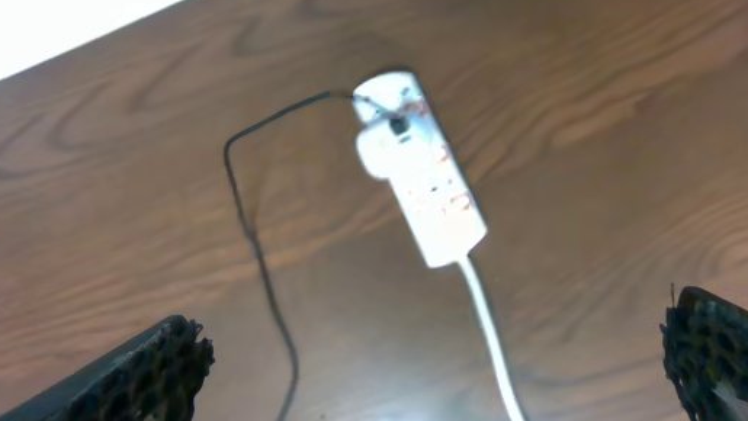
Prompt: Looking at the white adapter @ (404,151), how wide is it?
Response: It measures about 6.8 centimeters.

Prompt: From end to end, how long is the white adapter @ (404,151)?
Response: Around 21.0 centimeters, longest side.

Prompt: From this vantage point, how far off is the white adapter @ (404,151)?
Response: It's about 45.5 centimeters away.

